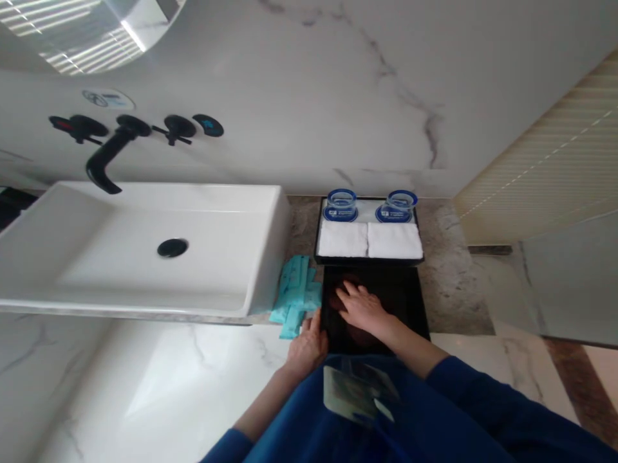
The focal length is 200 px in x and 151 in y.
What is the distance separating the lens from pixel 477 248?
1.318 meters

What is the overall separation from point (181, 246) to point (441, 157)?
75.9cm

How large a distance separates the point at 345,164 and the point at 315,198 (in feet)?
0.692

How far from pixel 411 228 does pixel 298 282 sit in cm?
32.4

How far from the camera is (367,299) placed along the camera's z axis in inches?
16.44

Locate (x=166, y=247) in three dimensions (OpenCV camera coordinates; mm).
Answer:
(-396, 61, 627)

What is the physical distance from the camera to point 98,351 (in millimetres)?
1395

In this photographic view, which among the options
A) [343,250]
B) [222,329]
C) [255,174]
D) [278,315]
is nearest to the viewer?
[343,250]

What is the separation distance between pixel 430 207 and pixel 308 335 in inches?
22.90

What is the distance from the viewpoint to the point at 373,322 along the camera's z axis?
1.199 ft

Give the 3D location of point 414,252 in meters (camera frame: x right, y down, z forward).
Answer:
(0.235, 0.061, 0.430)

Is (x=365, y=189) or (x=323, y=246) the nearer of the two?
(x=323, y=246)

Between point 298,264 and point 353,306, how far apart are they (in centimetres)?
20.5

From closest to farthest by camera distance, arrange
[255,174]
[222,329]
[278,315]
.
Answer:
[278,315] → [255,174] → [222,329]

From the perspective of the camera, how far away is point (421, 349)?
0.291 meters

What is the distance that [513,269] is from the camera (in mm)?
1277

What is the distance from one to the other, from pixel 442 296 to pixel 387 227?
27.6 cm

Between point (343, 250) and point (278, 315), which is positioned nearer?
point (343, 250)

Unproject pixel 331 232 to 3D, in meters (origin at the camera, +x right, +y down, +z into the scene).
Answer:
(0.055, 0.002, 0.469)

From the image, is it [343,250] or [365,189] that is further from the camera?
[365,189]

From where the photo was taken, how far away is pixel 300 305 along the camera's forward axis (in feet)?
1.615

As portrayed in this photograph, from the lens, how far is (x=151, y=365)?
4.320ft

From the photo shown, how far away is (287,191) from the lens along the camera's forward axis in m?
0.661
